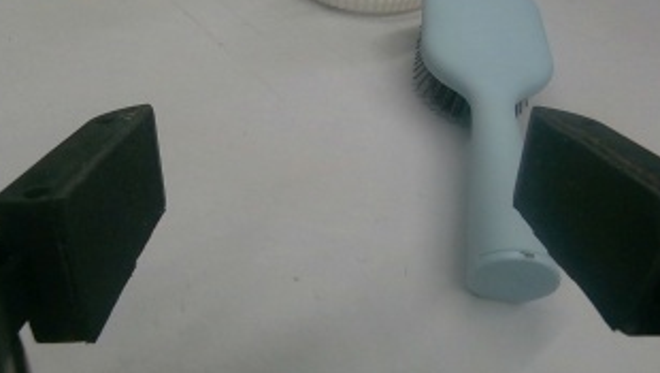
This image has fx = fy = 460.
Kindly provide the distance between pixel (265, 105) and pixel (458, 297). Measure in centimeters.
14.1 centimeters.
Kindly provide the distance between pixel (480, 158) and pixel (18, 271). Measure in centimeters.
17.1 centimeters.
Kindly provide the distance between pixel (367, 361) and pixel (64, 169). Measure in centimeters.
11.8 centimeters.
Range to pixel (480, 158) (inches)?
7.7 inches.
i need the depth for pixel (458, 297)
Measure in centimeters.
17.8 centimeters.
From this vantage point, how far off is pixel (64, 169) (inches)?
2.8 inches.
